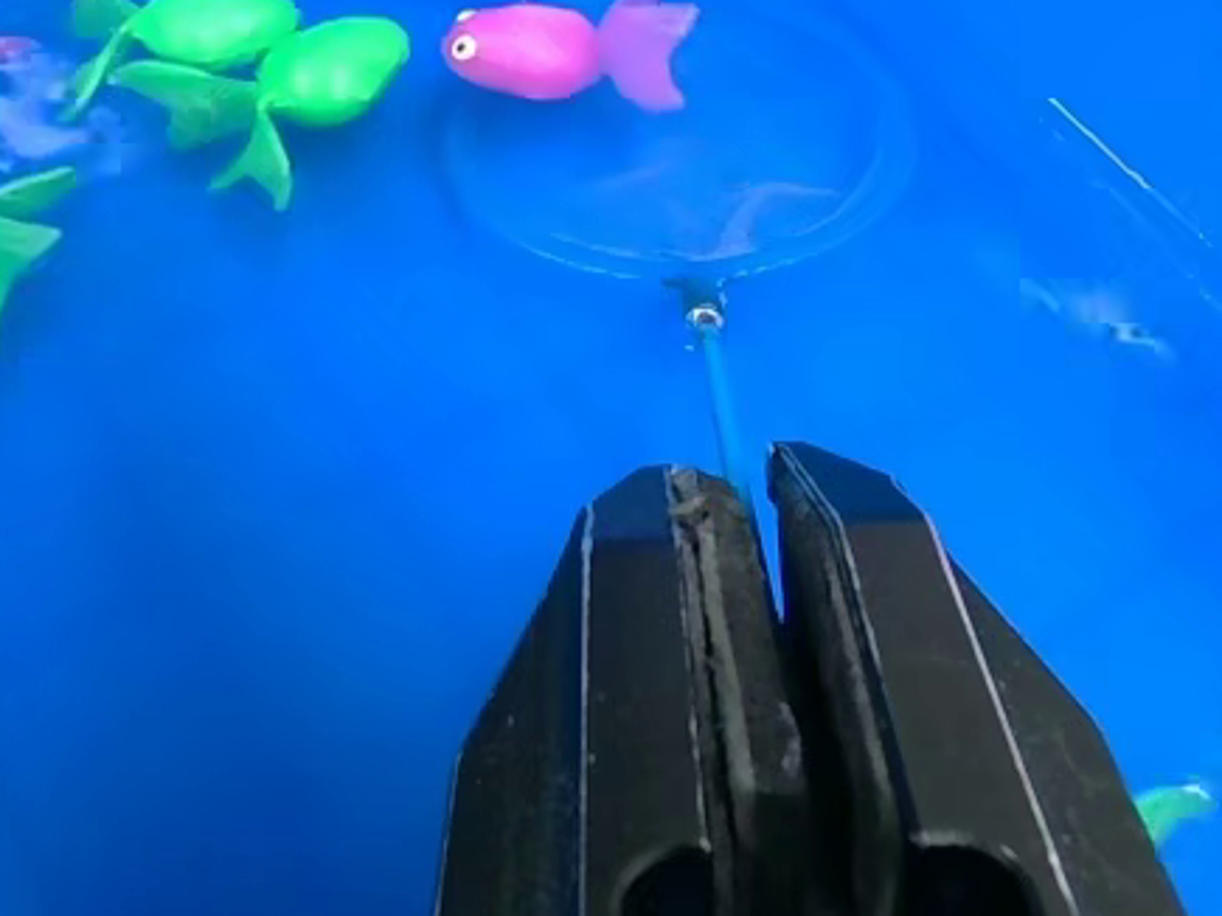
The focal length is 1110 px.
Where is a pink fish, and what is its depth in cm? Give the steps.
Location: (535, 51)
Edges: (454, 28), (675, 47)
Size in pixels = √((675 - 454)² + (47 - 28)²) = 222 px
Actual size ≈ 3.6 cm
Depth = focal length · actual size / size in pixels = 1110 · 3.6 / 222 = 18.0 cm
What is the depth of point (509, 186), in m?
0.171
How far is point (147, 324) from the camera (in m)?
0.158
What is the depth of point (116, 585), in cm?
13.4
